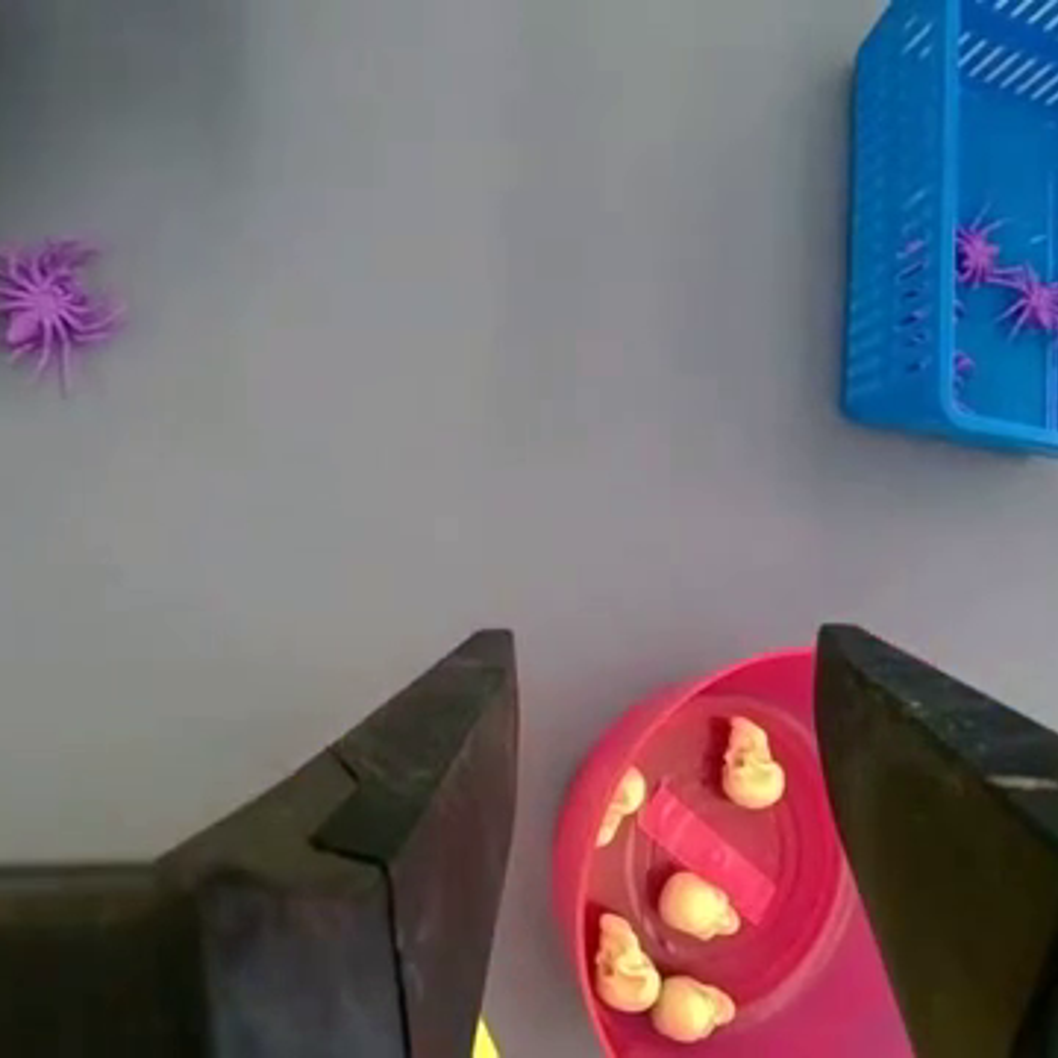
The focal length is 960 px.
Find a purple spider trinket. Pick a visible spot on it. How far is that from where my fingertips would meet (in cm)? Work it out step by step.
Where the fingertips would meet: at (672, 692), depth ≈ 10.9 cm
Purple spider trinket: at (30, 289), depth ≈ 21.2 cm
Forward = object depth - fingertip depth = 21.2 - 10.9 = 10.3 cm
Right of the fingertips ≈ -13.3 cm
Down from the fingertips ≈ -7.2 cm
Total distance = √(forward² + right² + down²) = √(10.3² + (-13.3)² + (-7.2)²) = 18.3 cm
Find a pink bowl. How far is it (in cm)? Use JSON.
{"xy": [794, 968], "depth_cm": 27.0}
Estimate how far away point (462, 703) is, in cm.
8.4
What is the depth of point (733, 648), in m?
0.276
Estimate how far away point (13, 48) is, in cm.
22.1
